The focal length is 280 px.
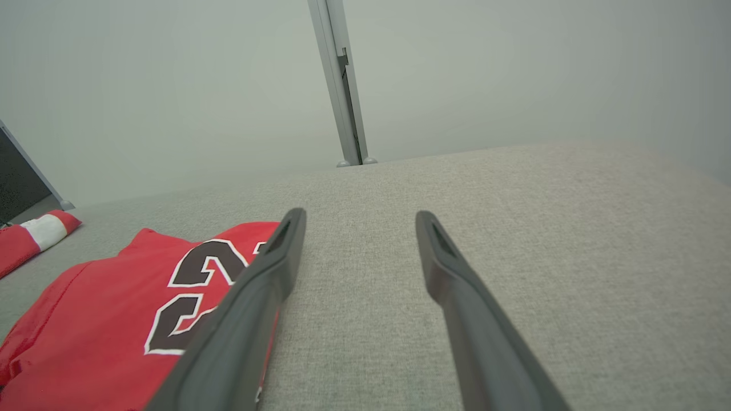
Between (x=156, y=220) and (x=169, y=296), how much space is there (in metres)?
0.24

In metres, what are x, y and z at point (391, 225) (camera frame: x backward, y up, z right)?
(-0.269, -0.023, 0.027)

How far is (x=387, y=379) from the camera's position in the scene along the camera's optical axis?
0.16m

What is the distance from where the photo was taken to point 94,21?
0.58m

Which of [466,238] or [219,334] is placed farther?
[466,238]

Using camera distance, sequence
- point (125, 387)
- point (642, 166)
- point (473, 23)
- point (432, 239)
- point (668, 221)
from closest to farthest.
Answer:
point (432, 239) < point (125, 387) < point (668, 221) < point (642, 166) < point (473, 23)

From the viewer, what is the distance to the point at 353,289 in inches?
8.39

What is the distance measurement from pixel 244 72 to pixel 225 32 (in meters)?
0.08

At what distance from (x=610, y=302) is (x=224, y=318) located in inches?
8.78

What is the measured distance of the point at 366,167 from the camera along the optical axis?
1.368 ft

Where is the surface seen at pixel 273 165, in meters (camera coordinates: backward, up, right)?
(-0.750, 0.099, -0.241)

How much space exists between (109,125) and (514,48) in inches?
39.63

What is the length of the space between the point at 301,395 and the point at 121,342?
11.9 cm

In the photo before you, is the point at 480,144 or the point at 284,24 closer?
the point at 284,24

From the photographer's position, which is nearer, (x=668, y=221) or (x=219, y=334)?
(x=219, y=334)

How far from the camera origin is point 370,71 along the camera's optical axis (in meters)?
0.60

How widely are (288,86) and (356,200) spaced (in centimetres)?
43.7

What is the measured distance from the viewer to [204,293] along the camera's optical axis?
18.5cm

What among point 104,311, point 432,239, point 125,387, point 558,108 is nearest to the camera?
point 432,239

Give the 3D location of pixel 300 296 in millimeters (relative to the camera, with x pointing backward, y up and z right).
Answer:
(-216, -73, -49)

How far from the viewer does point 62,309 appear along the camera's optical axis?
0.20 metres

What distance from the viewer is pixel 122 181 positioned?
2.711 feet

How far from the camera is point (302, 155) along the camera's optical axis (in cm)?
72.5
